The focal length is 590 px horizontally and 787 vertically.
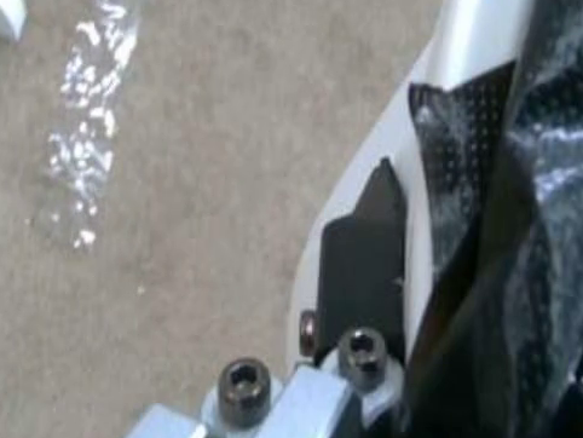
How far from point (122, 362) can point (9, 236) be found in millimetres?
107

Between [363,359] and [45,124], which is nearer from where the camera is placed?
[363,359]

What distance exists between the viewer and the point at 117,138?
1.658 feet

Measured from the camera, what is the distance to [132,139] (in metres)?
0.508

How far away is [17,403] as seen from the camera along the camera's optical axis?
1.371ft

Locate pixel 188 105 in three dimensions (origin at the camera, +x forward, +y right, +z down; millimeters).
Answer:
(536, -90, -76)

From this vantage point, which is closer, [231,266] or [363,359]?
[363,359]

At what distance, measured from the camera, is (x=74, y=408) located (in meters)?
0.427

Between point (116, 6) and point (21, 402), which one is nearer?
point (21, 402)

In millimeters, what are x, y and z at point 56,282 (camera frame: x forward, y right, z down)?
(451, -171, 34)

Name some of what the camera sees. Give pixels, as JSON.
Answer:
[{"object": "bag", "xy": [550, 138]}]

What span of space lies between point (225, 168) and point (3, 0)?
197 mm

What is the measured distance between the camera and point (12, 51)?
0.501 metres

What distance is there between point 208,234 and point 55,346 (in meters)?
0.131

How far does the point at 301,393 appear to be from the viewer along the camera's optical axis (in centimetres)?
8.8

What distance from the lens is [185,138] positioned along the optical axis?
52.4 centimetres

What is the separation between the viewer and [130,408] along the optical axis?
43.8cm

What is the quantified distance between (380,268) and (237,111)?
0.449 metres
